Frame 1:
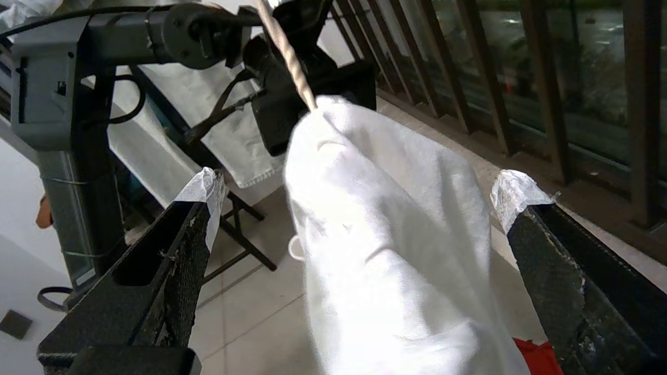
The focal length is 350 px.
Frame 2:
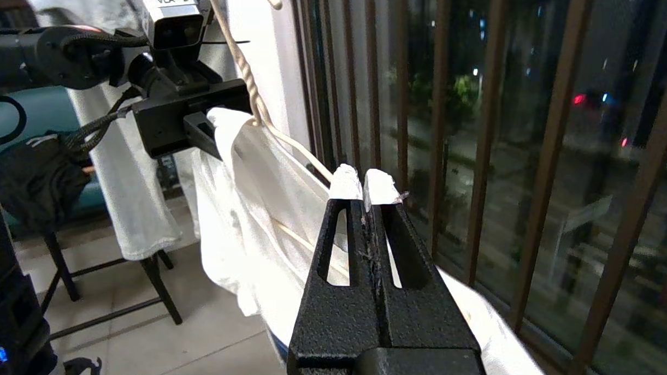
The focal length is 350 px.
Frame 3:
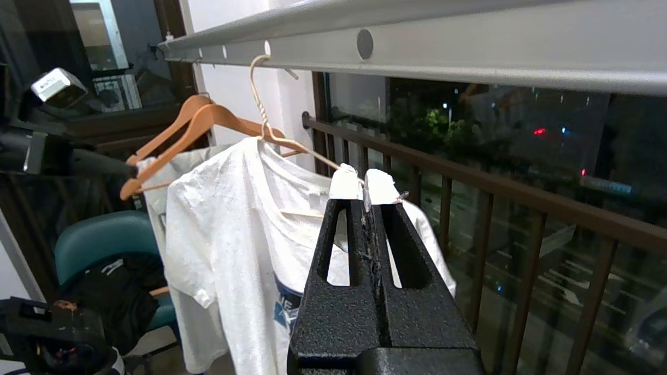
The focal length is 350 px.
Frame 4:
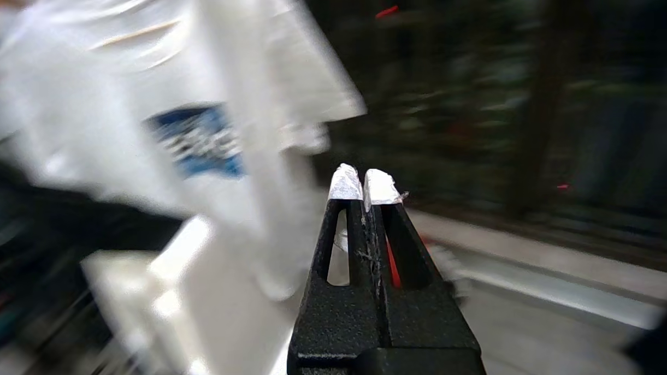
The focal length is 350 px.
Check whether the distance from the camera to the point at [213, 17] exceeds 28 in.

no

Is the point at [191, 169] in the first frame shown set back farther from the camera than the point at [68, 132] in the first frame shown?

yes

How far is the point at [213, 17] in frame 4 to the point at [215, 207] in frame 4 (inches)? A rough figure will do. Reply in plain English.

About 13 in.

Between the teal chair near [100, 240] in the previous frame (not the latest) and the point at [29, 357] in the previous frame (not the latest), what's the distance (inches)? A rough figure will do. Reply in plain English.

About 33 in, straight-line.

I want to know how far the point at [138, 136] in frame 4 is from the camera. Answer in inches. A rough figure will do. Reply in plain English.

About 24 in from the camera.

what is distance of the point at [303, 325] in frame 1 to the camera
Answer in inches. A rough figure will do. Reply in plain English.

Maybe 41 in.

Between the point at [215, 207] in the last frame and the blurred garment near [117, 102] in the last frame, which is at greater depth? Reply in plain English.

My answer is the point at [215, 207] in the last frame.

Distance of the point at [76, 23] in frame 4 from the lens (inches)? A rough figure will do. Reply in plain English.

About 20 in.

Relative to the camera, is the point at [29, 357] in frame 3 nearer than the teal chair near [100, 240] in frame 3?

yes

